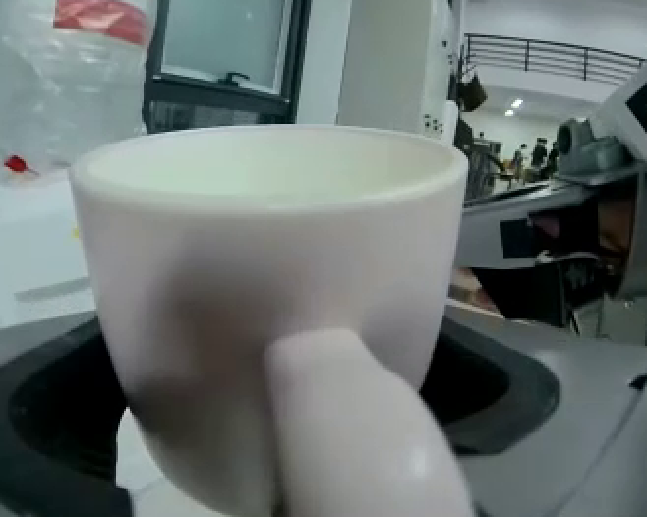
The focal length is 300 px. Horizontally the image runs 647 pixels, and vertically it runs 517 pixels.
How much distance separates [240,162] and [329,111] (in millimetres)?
1449

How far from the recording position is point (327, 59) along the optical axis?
50.02 inches

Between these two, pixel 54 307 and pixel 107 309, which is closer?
pixel 107 309

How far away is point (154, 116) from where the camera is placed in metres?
0.92

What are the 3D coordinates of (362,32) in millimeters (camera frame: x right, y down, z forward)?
(234, -1056, 1159)

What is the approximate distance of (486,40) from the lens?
16.734 feet

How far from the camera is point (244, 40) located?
1056mm

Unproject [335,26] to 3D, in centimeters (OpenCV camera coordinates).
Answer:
(10.4, -113.2, 118.8)

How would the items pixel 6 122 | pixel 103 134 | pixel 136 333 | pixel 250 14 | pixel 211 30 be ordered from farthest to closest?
pixel 250 14 > pixel 211 30 > pixel 103 134 > pixel 6 122 > pixel 136 333

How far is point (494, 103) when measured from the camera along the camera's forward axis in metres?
5.42

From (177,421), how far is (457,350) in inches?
3.26

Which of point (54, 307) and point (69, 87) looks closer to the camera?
point (69, 87)

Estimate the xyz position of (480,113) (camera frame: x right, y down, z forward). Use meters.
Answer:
(3.451, -2.832, 5.556)

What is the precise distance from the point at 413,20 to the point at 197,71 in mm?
1001

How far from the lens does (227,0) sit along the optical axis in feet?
2.88

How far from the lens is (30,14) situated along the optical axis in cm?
15.9

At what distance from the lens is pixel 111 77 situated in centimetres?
28.0

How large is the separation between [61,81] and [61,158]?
11.0 centimetres

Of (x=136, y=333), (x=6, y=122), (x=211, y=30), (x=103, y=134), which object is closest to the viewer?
(x=136, y=333)

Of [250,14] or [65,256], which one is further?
[250,14]

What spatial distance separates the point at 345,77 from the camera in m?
1.28

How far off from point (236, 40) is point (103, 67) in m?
1.04

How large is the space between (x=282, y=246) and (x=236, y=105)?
51.71 inches
